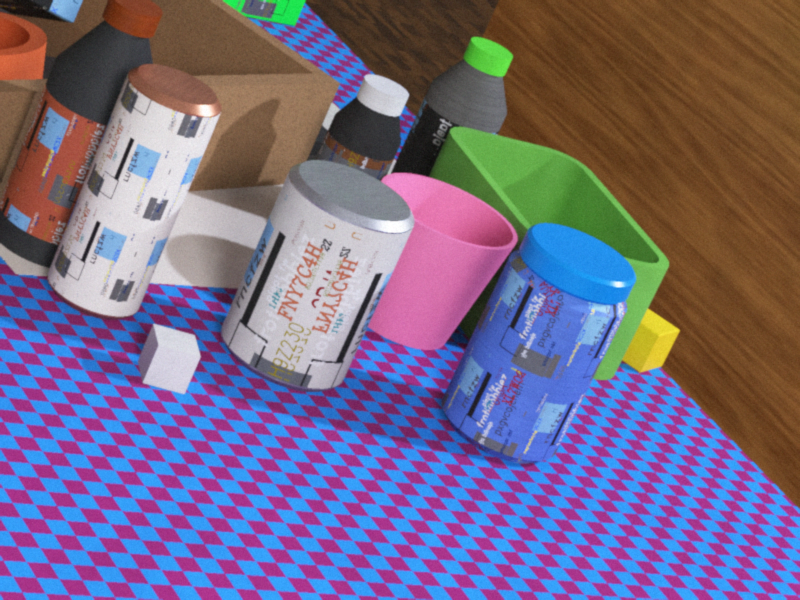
sensor-to-bottle seen at x=71, y=128 distance: 1.45 metres
more remote of the spot at x=248, y=510 and the spot at x=612, y=483: the spot at x=612, y=483
the jar seen at x=538, y=344 z-depth: 1.47 metres
